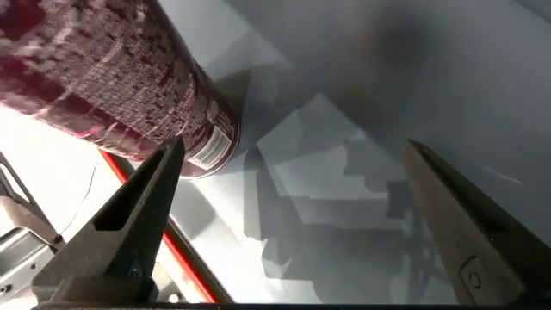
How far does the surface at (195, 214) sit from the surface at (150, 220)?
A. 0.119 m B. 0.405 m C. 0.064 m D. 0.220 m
A. 0.119 m
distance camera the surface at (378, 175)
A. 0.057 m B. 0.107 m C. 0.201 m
C. 0.201 m
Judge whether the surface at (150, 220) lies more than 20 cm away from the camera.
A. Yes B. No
B. No
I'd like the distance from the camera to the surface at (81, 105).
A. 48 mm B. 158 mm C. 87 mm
C. 87 mm
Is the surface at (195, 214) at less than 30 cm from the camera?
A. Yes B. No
A. Yes
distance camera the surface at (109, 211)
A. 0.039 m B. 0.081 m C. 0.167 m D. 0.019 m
B. 0.081 m
